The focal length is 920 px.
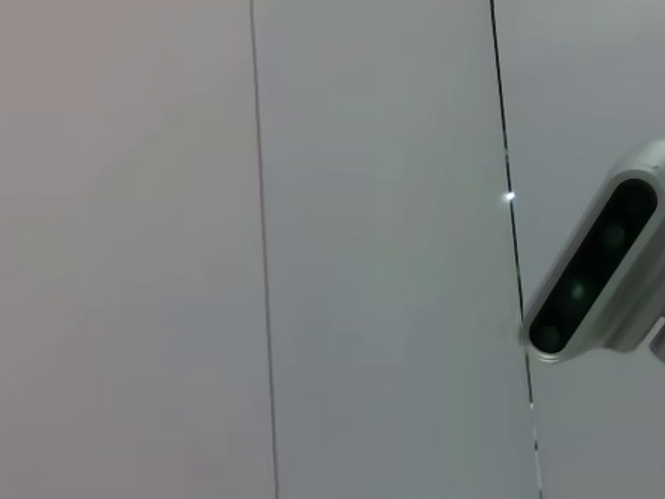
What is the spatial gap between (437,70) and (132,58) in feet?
1.187

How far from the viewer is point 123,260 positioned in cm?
50.4

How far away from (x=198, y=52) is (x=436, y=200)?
0.282m

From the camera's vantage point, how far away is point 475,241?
32.83 inches

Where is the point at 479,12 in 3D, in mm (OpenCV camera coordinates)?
(146, -235, 919)

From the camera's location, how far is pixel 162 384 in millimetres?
512

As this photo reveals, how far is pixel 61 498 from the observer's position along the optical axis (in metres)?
0.450

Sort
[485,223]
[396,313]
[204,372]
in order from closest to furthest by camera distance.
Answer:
[204,372], [396,313], [485,223]

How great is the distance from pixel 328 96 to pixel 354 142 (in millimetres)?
42

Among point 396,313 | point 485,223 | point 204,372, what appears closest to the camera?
point 204,372

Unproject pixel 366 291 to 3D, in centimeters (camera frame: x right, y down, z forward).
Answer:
(2.5, 3.1, 68.5)

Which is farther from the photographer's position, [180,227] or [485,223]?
[485,223]

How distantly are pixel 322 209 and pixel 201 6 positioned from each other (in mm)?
160

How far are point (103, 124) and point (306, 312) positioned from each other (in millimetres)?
190

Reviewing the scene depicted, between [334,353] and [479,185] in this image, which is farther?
[479,185]

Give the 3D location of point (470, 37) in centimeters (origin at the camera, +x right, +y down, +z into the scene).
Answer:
(13.3, -20.5, 89.1)

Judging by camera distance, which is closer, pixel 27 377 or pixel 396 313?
pixel 27 377

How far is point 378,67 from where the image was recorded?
0.751 m

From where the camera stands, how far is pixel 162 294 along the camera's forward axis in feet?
1.717

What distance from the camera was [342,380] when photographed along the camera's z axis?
2.108 feet

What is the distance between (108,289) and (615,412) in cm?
54.4

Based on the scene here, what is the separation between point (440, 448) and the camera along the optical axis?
2.398ft

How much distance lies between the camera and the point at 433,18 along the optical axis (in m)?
0.838
